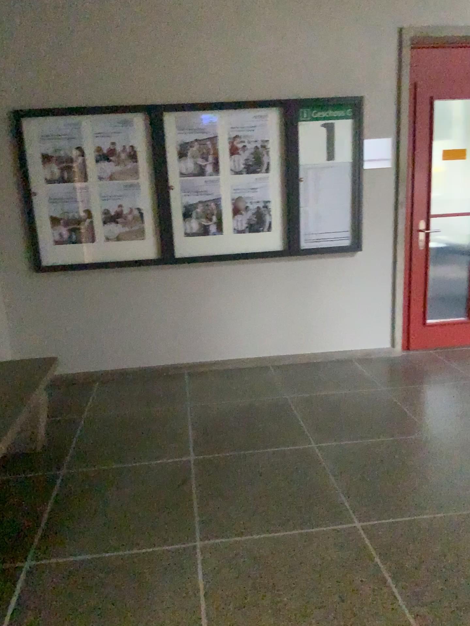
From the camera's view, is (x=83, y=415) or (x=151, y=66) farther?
(x=151, y=66)

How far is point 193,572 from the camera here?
6.42 feet

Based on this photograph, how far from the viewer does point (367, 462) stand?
2.66 m

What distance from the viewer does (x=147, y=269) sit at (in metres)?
3.94

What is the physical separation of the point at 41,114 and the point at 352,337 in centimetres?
287

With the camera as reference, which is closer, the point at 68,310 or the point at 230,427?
the point at 230,427

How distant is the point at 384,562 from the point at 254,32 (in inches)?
133

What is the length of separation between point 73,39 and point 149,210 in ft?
4.07

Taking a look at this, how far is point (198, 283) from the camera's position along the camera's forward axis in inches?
158

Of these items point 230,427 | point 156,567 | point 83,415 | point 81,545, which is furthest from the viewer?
point 83,415

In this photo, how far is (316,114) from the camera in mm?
3816

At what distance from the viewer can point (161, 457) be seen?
9.19 feet

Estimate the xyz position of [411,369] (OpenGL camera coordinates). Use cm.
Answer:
(134, -48, -394)

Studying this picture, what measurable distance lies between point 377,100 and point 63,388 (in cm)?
311

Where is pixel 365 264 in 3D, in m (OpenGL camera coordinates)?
(1.04, 0.33, -4.12)

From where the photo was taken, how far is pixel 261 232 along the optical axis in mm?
3977

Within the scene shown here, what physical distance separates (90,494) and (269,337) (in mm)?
2054

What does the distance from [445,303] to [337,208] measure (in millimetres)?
1239

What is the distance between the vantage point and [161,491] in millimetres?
2484

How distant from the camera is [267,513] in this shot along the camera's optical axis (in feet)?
7.48

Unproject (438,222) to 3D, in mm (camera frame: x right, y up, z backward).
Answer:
(1629, 667, -4148)

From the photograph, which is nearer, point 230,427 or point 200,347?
point 230,427

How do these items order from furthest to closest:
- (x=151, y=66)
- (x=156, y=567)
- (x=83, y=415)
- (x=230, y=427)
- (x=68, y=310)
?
(x=68, y=310), (x=151, y=66), (x=83, y=415), (x=230, y=427), (x=156, y=567)
